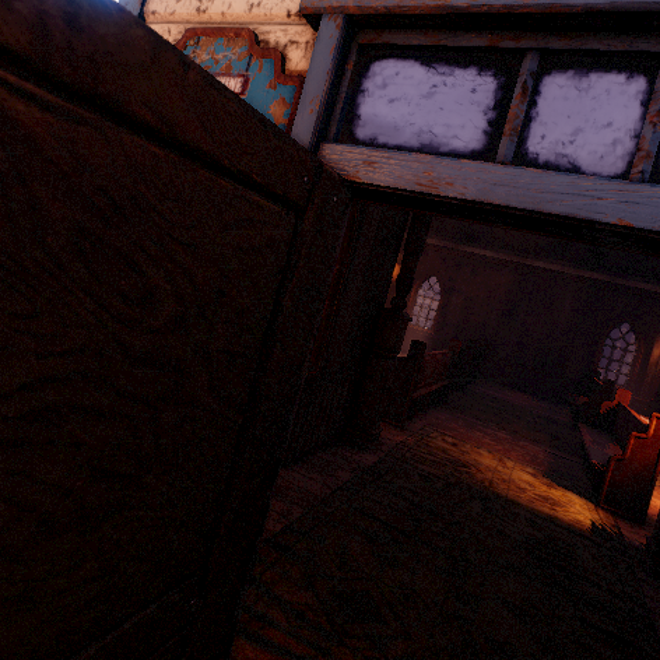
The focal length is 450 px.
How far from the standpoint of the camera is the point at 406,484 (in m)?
4.70

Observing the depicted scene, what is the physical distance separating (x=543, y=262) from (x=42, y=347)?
49.0ft

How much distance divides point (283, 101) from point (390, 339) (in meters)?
4.03

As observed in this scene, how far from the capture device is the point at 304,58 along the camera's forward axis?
1576 mm

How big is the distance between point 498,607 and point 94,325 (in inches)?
131

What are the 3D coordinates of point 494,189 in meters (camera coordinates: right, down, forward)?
(0.47, -0.40, 1.21)

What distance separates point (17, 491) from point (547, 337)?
1483 cm

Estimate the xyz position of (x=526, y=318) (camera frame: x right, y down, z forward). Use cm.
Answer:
(633, -41, 1395)

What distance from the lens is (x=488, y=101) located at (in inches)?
183

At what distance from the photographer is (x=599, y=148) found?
13.6 feet

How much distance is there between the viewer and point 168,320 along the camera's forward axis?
0.96 m

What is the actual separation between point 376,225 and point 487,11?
3684 mm

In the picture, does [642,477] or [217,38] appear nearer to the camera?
[217,38]

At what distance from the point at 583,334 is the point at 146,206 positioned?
14802mm

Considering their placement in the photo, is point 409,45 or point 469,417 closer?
point 409,45

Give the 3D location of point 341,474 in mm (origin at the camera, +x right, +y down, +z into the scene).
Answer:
(138, 1435, 4633)

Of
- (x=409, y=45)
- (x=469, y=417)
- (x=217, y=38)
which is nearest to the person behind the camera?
(x=409, y=45)

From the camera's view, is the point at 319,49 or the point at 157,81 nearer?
the point at 157,81

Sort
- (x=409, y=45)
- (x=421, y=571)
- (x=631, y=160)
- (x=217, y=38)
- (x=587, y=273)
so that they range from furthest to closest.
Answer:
(x=587, y=273) → (x=631, y=160) → (x=421, y=571) → (x=217, y=38) → (x=409, y=45)

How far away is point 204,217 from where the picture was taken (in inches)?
37.7

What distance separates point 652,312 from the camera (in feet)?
40.7

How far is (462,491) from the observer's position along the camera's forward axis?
192 inches

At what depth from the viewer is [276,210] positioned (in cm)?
116
